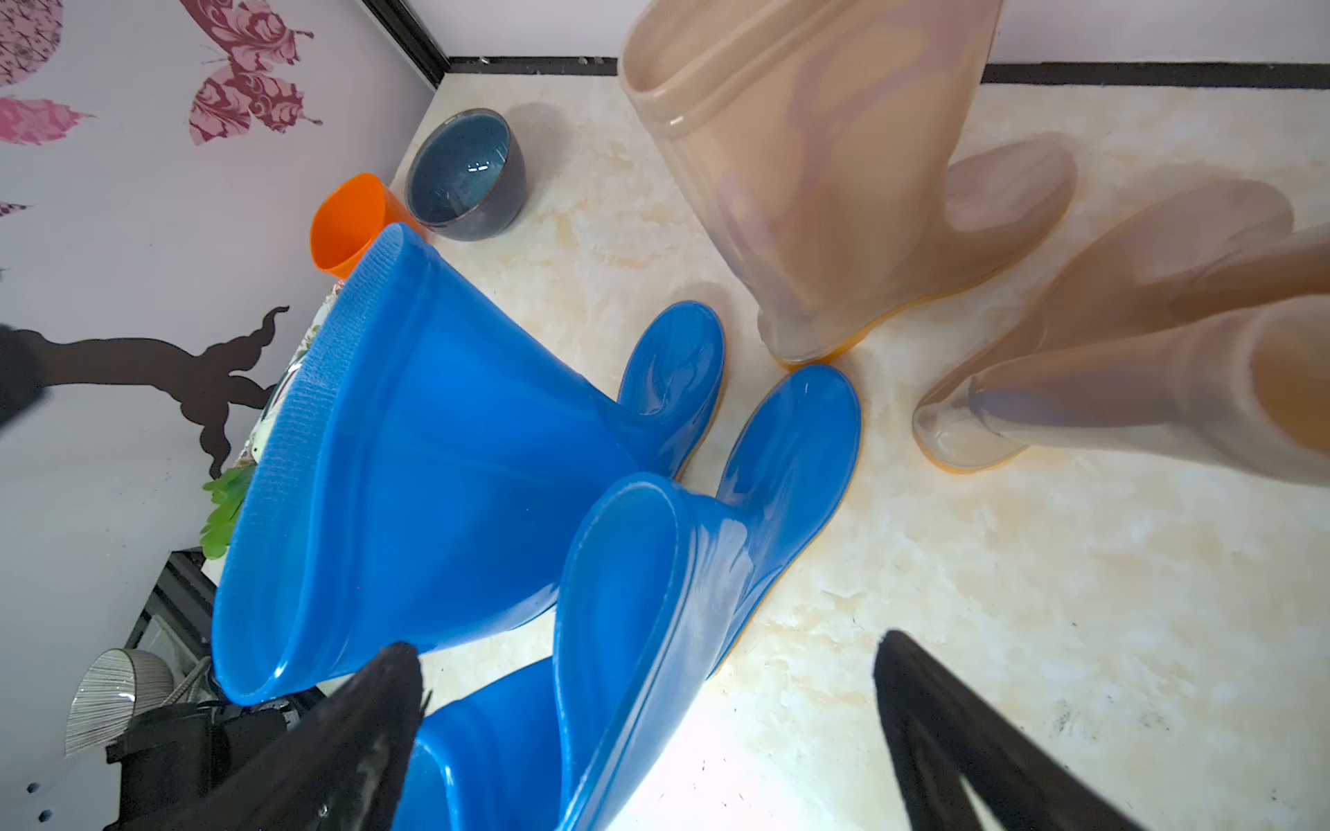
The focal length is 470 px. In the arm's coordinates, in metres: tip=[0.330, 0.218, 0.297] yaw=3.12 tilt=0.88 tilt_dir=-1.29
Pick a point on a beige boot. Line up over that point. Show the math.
Beige boot: pixel (801, 105)
Going straight down, the gripper lands at: (782, 612)
Offset right in the image ≈ 0.046 m
Offset up in the image ≈ 0.181 m
Image right, in the arm's axes = (cos(yaw), sin(yaw)) = (cos(3.12), sin(3.12)) = (-1.000, 0.022)
Image up, in the arm's axes = (-sin(yaw), cos(yaw)) = (-0.022, -1.000)
Move = offset right × image right + offset up × image up = 0.046 × (-1.000, 0.022) + 0.181 × (-0.022, -1.000) = (-0.050, -0.180) m
Goal = tip + move = (0.330, 0.218) + (-0.050, -0.180) = (0.280, 0.038) m
Distance to move = √((-0.050)² + (-0.180)²) = 0.187 m
Lined up to begin with (within 0.02 m)? 0.187 ≥ 0.02, so no
